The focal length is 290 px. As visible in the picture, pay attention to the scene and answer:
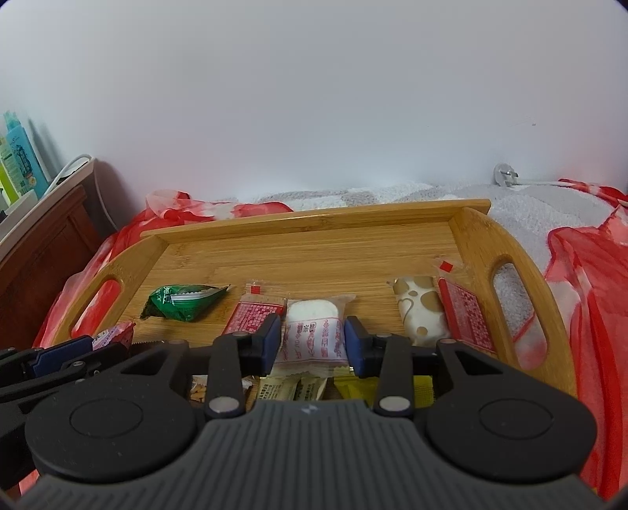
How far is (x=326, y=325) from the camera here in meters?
0.162

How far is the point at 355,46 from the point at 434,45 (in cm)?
9.5

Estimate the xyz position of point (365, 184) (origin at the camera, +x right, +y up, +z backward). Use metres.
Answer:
(0.076, 0.089, -0.393)

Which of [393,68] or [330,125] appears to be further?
[330,125]

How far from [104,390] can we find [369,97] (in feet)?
1.203

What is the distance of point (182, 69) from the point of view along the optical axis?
318 mm

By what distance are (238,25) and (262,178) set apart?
0.223 metres

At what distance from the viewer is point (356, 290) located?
0.677 feet

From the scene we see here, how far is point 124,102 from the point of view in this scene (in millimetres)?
353

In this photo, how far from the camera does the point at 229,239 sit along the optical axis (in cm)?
29.3

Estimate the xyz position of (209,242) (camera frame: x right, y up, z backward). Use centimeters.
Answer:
(-10.7, 0.7, -29.6)

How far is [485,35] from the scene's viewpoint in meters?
0.231

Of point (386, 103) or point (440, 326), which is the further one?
point (386, 103)

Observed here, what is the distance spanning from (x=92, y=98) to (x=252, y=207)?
370 millimetres

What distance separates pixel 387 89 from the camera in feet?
1.010

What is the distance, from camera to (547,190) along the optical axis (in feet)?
0.957

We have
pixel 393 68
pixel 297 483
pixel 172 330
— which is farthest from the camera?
pixel 393 68

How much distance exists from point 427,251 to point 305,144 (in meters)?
0.229

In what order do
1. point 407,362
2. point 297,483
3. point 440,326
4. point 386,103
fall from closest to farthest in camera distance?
point 297,483 < point 407,362 < point 440,326 < point 386,103

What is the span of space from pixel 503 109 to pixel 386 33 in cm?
17.7

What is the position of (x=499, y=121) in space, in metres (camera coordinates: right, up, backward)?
(0.246, 0.166, -0.297)

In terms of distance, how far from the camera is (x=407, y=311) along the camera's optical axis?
0.164 meters

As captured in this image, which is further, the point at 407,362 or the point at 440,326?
the point at 440,326
